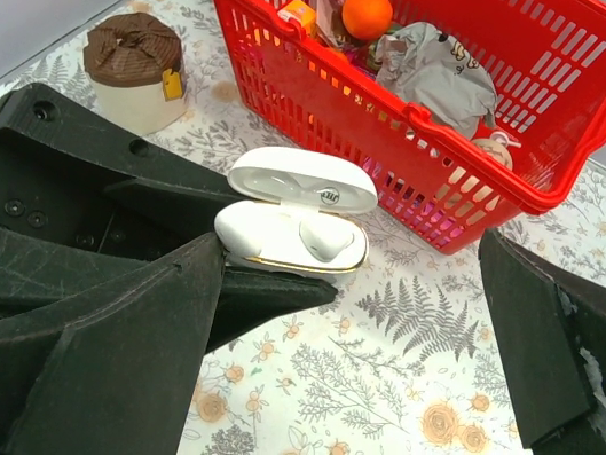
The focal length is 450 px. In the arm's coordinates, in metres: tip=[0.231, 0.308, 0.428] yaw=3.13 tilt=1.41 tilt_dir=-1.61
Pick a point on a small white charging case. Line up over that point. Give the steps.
Small white charging case: at (296, 185)
Going straight down, the gripper lands at: (348, 255)
Gap right in the image: about -0.020 m
Gap up in the image: about 0.021 m
Image right, in the arm's axes = (cos(yaw), sin(yaw)) = (cos(3.13), sin(3.13)) = (-1.000, 0.012)
Image up, in the arm's axes = (-sin(yaw), cos(yaw)) = (-0.012, -1.000)
Move = gap right * image right + gap up * image up = -0.020 * (-1.000, 0.012) + 0.021 * (-0.012, -1.000) = (0.020, -0.021) m
Goal = tip + move = (0.231, 0.308) + (0.020, -0.021) = (0.251, 0.287) m
Length of the move = sqrt(0.020^2 + (-0.021)^2) = 0.029 m
Already lined up (within 0.02 m)? 0.029 >= 0.02, so no
